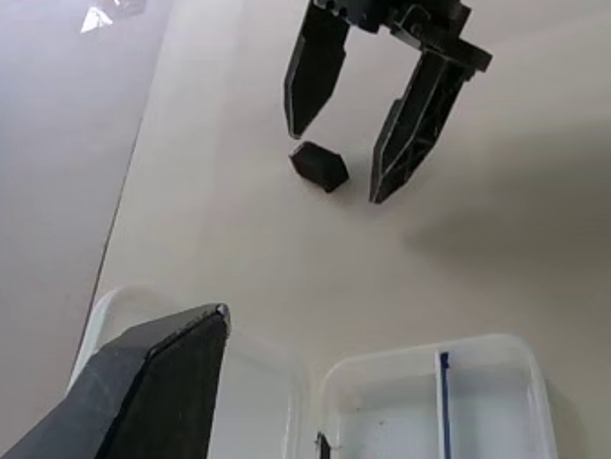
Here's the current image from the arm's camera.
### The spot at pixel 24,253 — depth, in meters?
Roughly 0.456 m from the viewpoint.

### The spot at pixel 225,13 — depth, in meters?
Roughly 0.584 m from the viewpoint.

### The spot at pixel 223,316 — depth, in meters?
Roughly 0.108 m from the viewpoint.

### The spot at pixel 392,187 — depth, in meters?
Roughly 0.351 m from the viewpoint.

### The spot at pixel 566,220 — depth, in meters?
Roughly 0.314 m from the viewpoint.

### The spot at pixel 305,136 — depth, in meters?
Roughly 0.433 m from the viewpoint.

